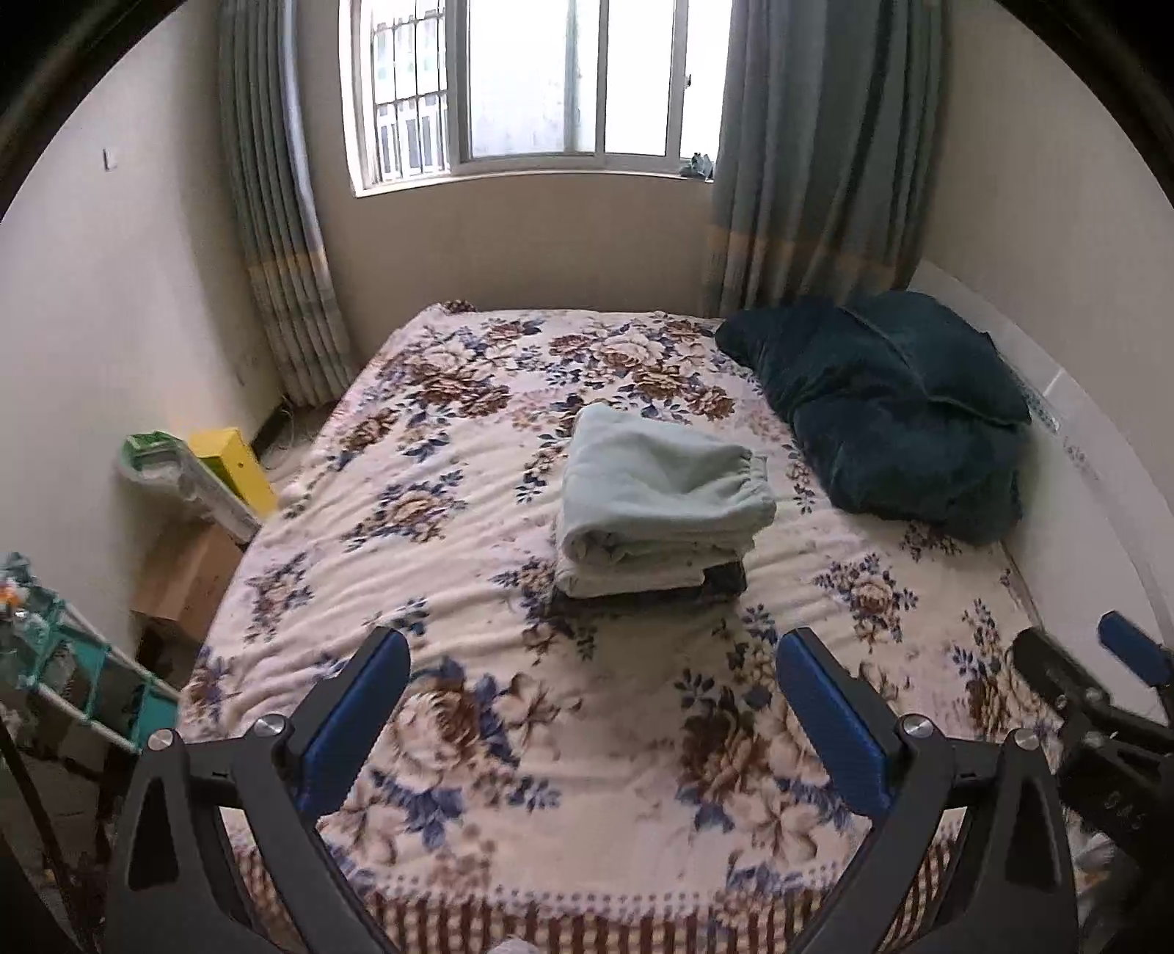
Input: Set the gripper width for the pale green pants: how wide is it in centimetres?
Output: 25.8
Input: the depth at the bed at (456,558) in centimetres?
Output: 73.5
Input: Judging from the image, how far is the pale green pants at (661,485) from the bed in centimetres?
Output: 38.1
